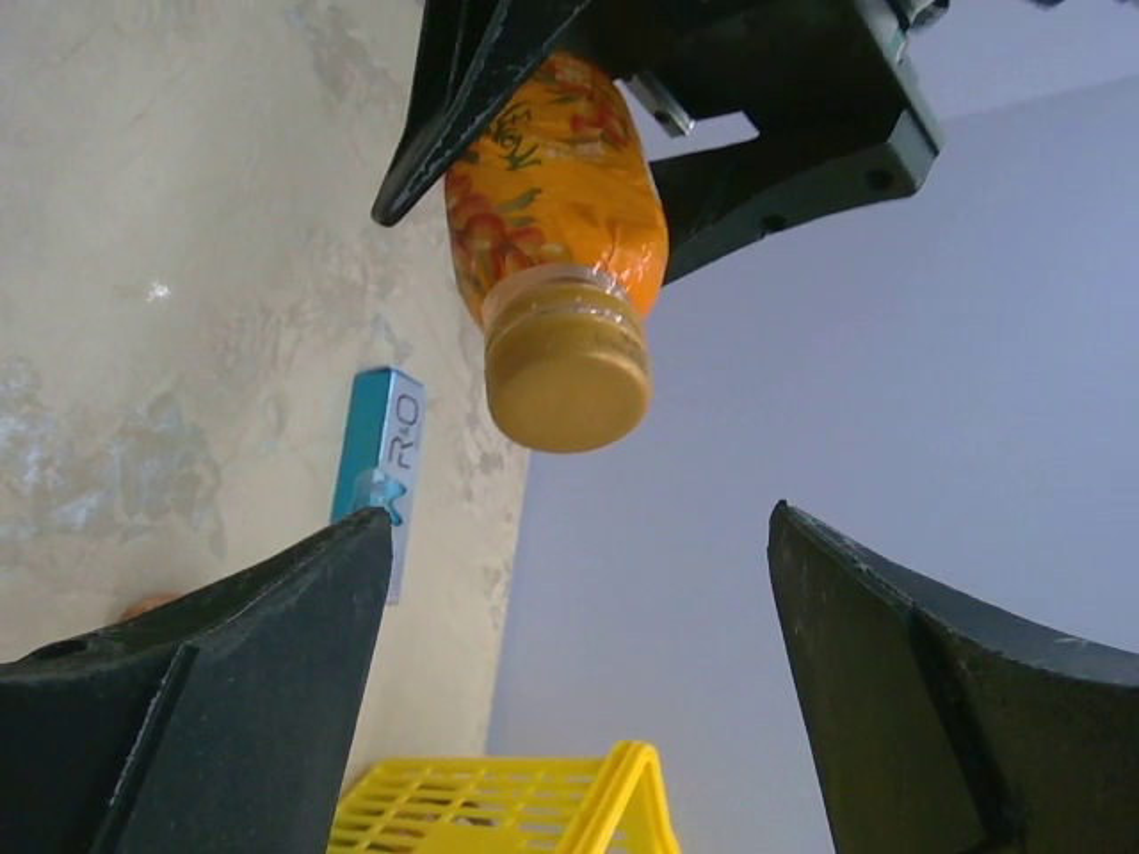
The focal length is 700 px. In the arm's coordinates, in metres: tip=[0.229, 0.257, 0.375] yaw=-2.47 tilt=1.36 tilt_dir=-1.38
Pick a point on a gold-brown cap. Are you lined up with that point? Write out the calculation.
Gold-brown cap: pixel (566, 347)
Where the gripper would land if it went straight down: left of the image
Offset right in the image ≈ -0.002 m
Offset up in the image ≈ 0.037 m
Image right, in the arm's axes = (cos(yaw), sin(yaw)) = (cos(-2.47), sin(-2.47)) = (-0.783, -0.622)
Image up, in the arm's axes = (-sin(yaw), cos(yaw)) = (0.622, -0.783)
Move = offset right × image right + offset up × image up = -0.002 × (-0.783, -0.622) + 0.037 × (0.622, -0.783) = (0.025, -0.028) m
Target = tip + move = (0.229, 0.257) + (0.025, -0.028) = (0.254, 0.229) m
Distance to move = √(0.025² + (-0.028)²) = 0.038 m
Lined up (within 0.02 m)? 0.038 ≥ 0.02, so no
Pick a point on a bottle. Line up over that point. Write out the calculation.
Bottle: pixel (556, 217)
Where the gripper would land if it went straight down: left of the image
Offset right in the image ≈ 0.005 m
Offset up in the image ≈ 0.074 m
Image right, in the arm's axes = (cos(yaw), sin(yaw)) = (cos(-2.47), sin(-2.47)) = (-0.783, -0.622)
Image up, in the arm's axes = (-sin(yaw), cos(yaw)) = (0.622, -0.783)
Move = offset right × image right + offset up × image up = 0.005 × (-0.783, -0.622) + 0.074 × (0.622, -0.783) = (0.042, -0.061) m
Target = tip + move = (0.229, 0.257) + (0.042, -0.061) = (0.271, 0.196) m
Distance to move = √(0.042² + (-0.061)²) = 0.074 m
Lined up before moving (within 0.02 m)? 0.074 ≥ 0.02, so no
